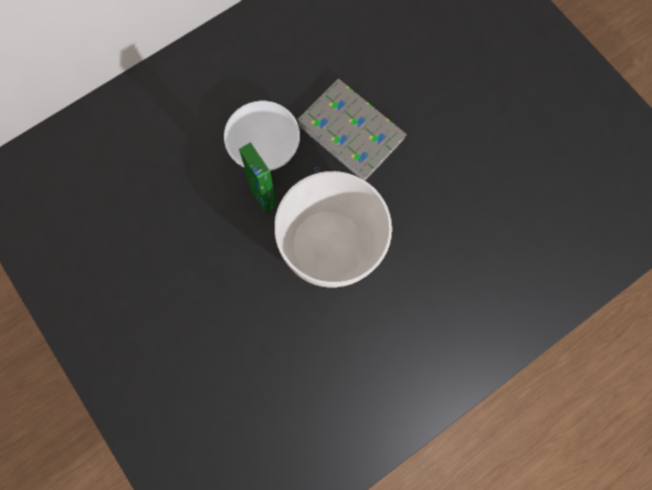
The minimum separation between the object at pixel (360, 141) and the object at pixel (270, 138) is 18 millimeters.
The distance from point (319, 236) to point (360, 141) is 208 millimeters.
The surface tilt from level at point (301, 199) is 80°.
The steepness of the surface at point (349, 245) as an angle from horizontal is 0°.
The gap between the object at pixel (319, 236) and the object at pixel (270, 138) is 81 millimeters.
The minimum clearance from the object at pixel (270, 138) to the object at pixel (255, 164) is 11 millimeters.
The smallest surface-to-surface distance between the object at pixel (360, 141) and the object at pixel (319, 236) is 67 millimeters.
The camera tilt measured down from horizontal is 76°.
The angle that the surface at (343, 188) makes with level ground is 82°.
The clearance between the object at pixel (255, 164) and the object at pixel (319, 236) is 29 millimeters.
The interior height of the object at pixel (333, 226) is 127 millimeters.
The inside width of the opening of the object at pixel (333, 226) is 187 millimeters.
